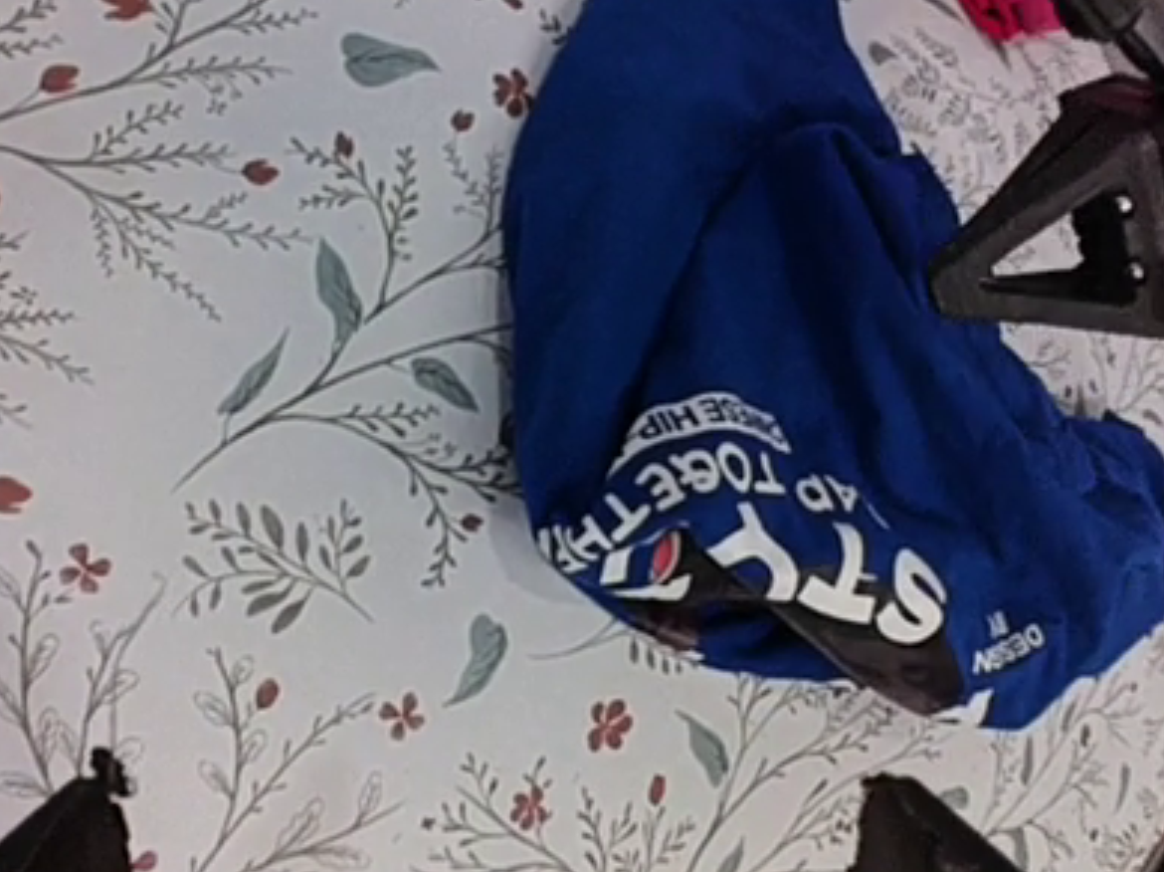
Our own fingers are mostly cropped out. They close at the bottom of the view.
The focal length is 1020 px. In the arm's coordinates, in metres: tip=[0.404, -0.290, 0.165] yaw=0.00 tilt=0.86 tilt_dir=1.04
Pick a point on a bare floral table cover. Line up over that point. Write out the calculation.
Bare floral table cover: pixel (64, 7)
Going straight down, the gripper lands at: (160, 689)
Error right in the picture ~ -0.042 m
Error up in the picture ~ 0.177 m
Picture right, in the arm's axes = (cos(yaw), sin(yaw)) = (cos(0.00), sin(0.00)) = (1.000, 0.000)
Picture up, in the arm's axes = (-sin(yaw), cos(yaw)) = (0.000, 1.000)
Move = error right * picture right + error up * picture up = -0.042 * (1.000, 0.000) + 0.177 * (0.000, 1.000) = (-0.042, 0.177) m
Goal = tip + move = (0.404, -0.290) + (-0.042, 0.177) = (0.362, -0.113) m
Distance to move = sqrt((-0.042)**2 + 0.177**2) = 0.182 m
Lined up already (within 0.02 m)? 0.182 >= 0.02, so no
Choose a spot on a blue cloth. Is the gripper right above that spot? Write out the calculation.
Blue cloth: pixel (753, 413)
Going straight down, the gripper lands at: (160, 689)
Error right in the picture ~ 0.144 m
Error up in the picture ~ 0.073 m
Picture right, in the arm's axes = (cos(yaw), sin(yaw)) = (cos(0.00), sin(0.00)) = (1.000, 0.000)
Picture up, in the arm's axes = (-sin(yaw), cos(yaw)) = (0.000, 1.000)
Move = error right * picture right + error up * picture up = 0.144 * (1.000, 0.000) + 0.073 * (0.000, 1.000) = (0.144, 0.073) m
Goal = tip + move = (0.404, -0.290) + (0.144, 0.073) = (0.548, -0.217) m
Distance to move = sqrt(0.144**2 + 0.073**2) = 0.161 m
Lined up (within 0.02 m)? 0.161 >= 0.02, so no
